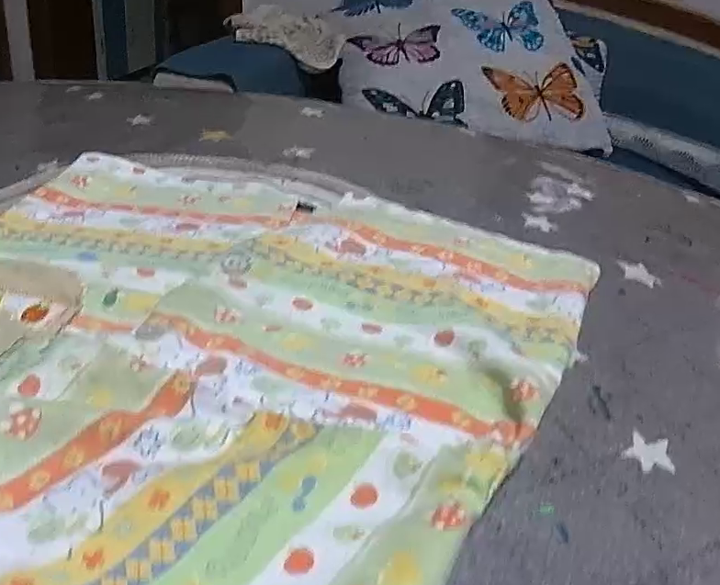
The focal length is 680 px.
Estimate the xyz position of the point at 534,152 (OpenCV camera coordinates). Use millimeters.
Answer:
(150, -123, 567)

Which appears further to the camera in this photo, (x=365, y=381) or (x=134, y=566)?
(x=365, y=381)

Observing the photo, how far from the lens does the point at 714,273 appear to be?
41.8cm

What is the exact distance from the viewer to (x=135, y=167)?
0.44 meters

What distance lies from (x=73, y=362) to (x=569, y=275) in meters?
0.25

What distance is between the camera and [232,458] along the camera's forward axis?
0.21 meters

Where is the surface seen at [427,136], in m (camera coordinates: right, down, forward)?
(0.059, -0.131, 0.561)

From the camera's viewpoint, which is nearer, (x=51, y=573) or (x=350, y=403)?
(x=51, y=573)

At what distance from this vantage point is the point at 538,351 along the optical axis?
0.29 metres

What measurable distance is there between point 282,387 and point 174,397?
4.1cm

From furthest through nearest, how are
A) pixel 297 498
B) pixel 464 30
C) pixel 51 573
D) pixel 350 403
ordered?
pixel 464 30
pixel 350 403
pixel 297 498
pixel 51 573

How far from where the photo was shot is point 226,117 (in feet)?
1.86

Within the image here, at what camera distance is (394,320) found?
307mm

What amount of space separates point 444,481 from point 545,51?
1519 millimetres

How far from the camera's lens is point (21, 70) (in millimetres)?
2342

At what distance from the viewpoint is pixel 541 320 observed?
31.5cm

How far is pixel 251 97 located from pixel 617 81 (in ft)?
4.54

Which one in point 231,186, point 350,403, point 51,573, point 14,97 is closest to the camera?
point 51,573

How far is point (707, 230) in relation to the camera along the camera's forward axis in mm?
487

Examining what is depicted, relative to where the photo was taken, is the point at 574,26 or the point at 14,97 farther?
the point at 574,26

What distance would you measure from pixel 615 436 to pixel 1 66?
8.931 ft

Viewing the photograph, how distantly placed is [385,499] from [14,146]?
17.60 inches

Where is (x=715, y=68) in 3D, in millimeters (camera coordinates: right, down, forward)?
(965, -642, 1593)
